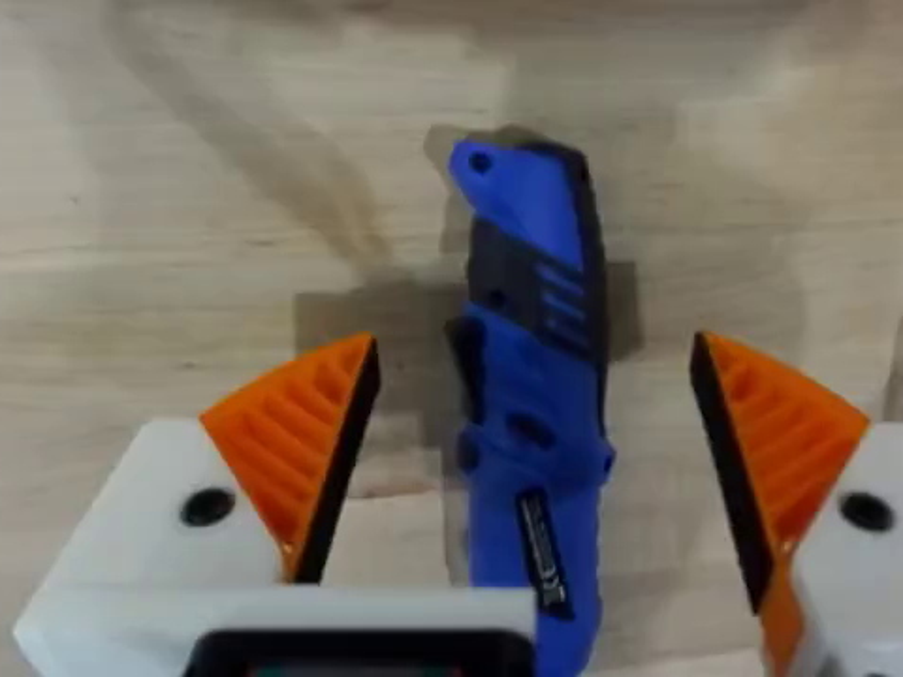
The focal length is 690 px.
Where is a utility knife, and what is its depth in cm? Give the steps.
Pixel: (533, 452)
Endpoints: (464, 409), (603, 403)
Size in pixels = √((603 - 464)² + (409 - 403)²) = 139 px
True size ≈ 4.6 cm
Depth = focal length · true size / size in pixels = 690 · 4.6 / 139 = 22.8 cm
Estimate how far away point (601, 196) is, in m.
0.248
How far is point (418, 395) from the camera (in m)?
0.255
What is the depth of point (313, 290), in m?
0.241
